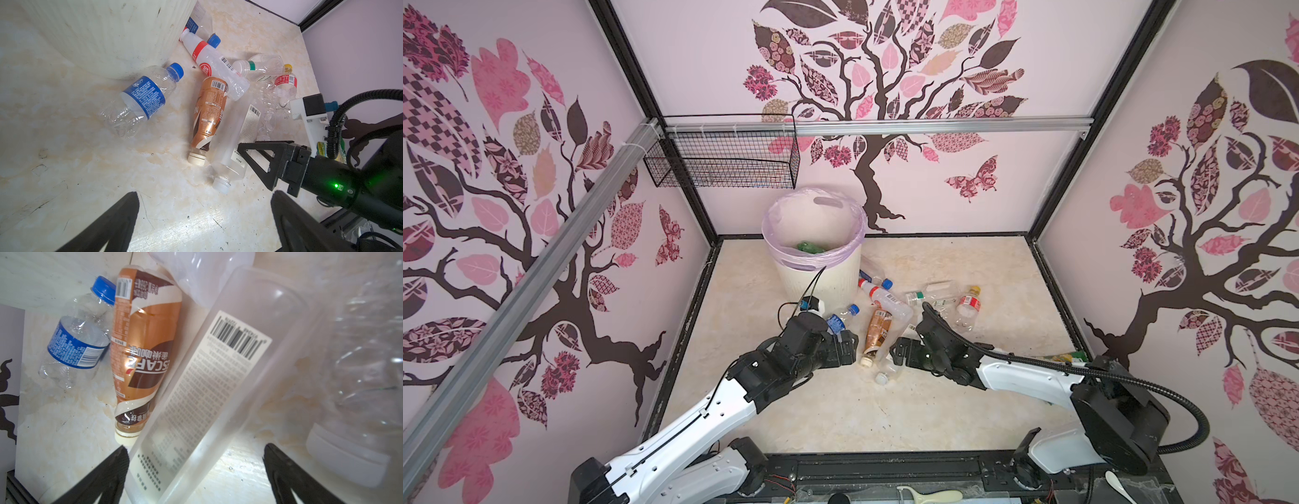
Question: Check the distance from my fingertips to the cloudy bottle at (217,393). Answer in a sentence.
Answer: It measures 0.044 m.

